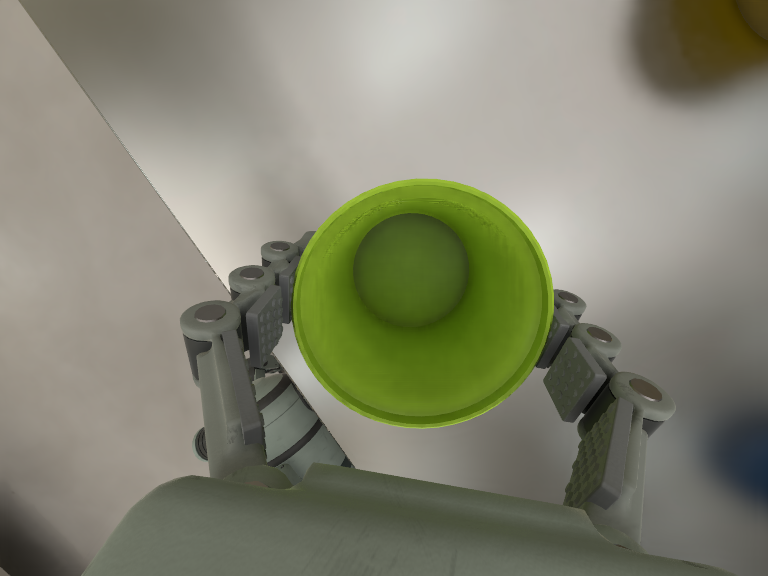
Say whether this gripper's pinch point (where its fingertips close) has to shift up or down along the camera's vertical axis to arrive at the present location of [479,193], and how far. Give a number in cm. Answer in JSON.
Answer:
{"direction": "up", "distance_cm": 2.7}

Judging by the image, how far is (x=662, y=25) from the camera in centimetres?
22.7

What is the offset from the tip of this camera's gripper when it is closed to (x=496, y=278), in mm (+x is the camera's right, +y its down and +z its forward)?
(40, 1, 5)

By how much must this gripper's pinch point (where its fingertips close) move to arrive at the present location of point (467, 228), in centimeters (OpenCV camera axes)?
(2.7, -2.5, 1.0)

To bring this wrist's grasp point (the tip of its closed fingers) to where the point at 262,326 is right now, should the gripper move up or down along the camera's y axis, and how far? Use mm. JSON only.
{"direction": "down", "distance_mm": 17}

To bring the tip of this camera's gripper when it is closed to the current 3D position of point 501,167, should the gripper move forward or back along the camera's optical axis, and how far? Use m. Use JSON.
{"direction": "forward", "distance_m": 0.105}

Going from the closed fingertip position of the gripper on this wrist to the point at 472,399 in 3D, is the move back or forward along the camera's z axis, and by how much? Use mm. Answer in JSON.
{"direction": "back", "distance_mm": 18}

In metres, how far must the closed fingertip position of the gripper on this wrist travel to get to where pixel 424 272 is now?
0.05

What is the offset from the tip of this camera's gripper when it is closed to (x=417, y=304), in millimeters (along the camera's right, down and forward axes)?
(6, 16, 57)

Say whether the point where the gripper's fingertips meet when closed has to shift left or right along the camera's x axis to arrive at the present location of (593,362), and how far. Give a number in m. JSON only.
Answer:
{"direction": "right", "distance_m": 0.048}

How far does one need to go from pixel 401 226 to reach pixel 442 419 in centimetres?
11.5

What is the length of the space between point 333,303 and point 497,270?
3.26 inches

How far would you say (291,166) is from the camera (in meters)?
0.26

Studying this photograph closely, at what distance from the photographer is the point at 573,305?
0.12 m

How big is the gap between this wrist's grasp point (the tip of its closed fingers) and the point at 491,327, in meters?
0.04

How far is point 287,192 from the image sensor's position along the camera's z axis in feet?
0.87

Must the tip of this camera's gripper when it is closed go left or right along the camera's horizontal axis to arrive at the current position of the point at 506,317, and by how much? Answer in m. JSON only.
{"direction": "right", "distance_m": 0.040}

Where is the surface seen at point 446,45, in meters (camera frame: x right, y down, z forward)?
(0.048, -0.184, 0.235)

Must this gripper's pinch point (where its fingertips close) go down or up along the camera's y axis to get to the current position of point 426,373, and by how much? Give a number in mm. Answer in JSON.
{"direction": "down", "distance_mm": 49}

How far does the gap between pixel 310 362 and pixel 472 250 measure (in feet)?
0.37
